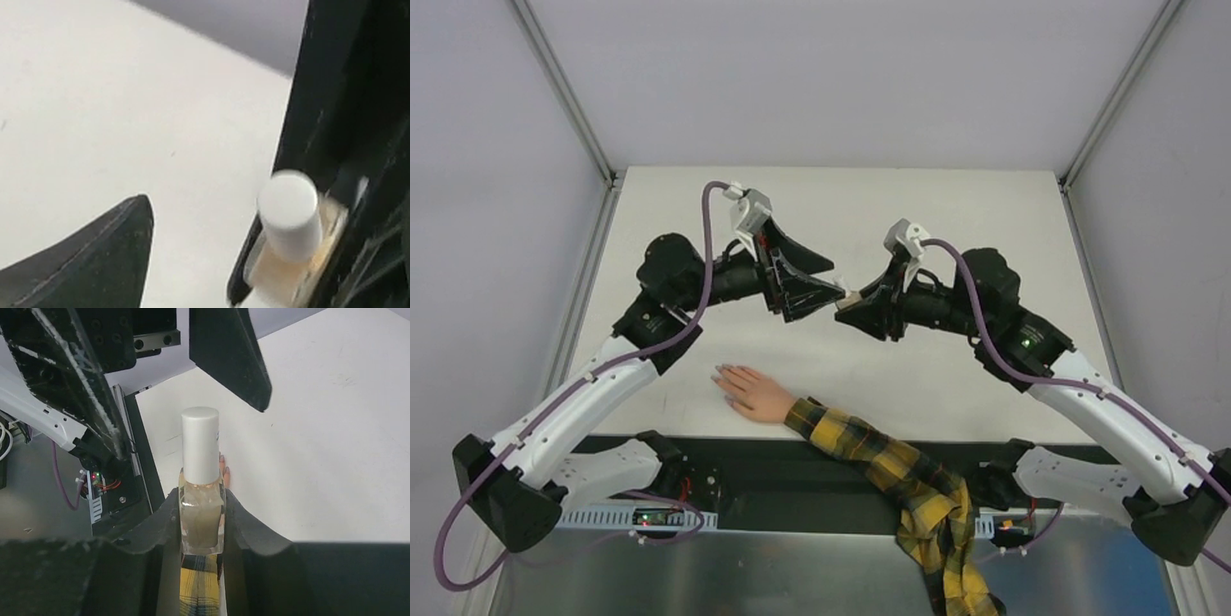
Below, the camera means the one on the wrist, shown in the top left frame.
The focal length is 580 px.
Need to know if the point at column 217, row 3 is further from the camera than the white cap at column 287, row 206. Yes or no?
Yes.
Is the point at column 111, row 110 or the point at column 40, row 208 the nearer one?
point at column 40, row 208
How far away from the viewer does the point at column 313, row 87 sit in cm? Just the number.
18.8
Who's closer to the camera, the point at column 40, row 165 or the point at column 198, row 85?
point at column 40, row 165
Compute the depth of the point at column 160, row 135 in camera coordinates. (Unit: cm) Just the number.
65.5
distance from the point at column 313, row 87 to the white cap at column 287, row 206 in cm? Just the number.
5.6
Measure how far the point at column 198, row 85 and the point at column 217, row 3 are from each other. (Unit: cm) Just the number.
15.4
